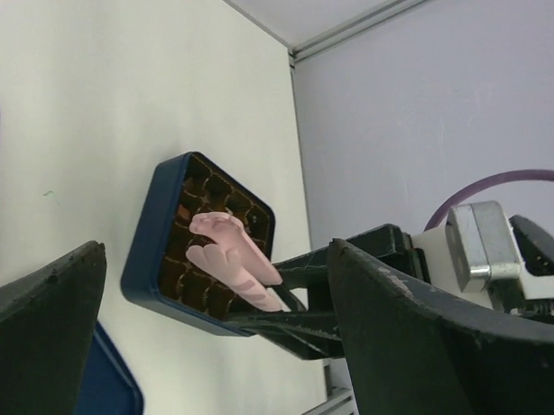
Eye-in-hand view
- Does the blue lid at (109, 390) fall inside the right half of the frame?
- no
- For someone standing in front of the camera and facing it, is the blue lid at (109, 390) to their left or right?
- right
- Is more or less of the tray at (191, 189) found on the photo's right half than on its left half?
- less
